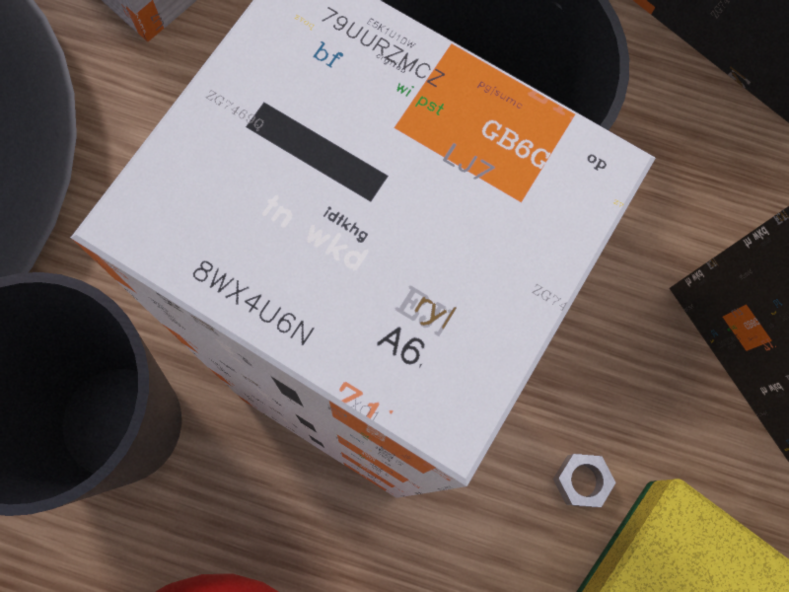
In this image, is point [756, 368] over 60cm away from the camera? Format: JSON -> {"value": false}
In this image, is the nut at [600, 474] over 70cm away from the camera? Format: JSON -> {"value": false}
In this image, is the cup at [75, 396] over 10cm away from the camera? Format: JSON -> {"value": true}
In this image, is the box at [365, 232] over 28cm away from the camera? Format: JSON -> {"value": false}
